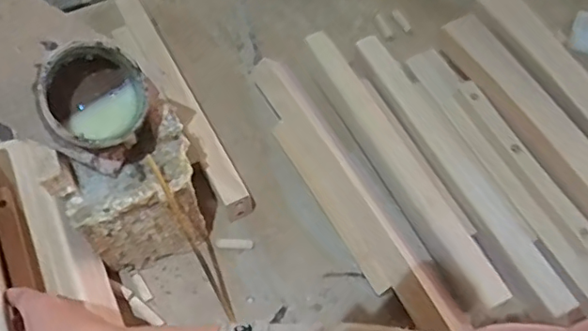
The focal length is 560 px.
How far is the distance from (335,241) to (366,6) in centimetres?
36.1

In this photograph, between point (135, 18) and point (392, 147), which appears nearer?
point (392, 147)

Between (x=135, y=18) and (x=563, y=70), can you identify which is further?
(x=135, y=18)

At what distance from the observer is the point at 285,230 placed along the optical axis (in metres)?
0.618

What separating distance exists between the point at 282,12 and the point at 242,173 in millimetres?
250

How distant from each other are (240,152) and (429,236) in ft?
0.800

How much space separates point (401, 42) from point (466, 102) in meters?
0.155

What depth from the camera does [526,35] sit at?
0.646 metres

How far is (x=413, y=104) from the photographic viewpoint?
25.35 inches

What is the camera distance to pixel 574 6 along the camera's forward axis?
79.8cm

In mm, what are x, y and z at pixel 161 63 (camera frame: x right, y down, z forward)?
(-160, -123, 683)

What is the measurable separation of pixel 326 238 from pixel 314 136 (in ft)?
0.378

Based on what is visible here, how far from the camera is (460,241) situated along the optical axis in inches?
21.83

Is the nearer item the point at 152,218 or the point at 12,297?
the point at 12,297

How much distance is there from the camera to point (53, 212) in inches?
21.52

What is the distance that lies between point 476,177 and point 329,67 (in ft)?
0.700

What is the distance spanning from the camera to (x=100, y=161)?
503 millimetres

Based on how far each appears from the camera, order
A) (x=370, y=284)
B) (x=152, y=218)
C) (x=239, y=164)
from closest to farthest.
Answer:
(x=152, y=218) < (x=370, y=284) < (x=239, y=164)

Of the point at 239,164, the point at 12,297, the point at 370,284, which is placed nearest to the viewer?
the point at 12,297

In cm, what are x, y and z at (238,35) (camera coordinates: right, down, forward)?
(-7.5, -17.5, 76.4)

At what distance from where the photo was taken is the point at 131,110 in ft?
1.660

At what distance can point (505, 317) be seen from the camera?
1.890 feet

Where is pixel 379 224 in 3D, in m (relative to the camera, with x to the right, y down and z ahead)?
(0.087, 0.060, 0.570)
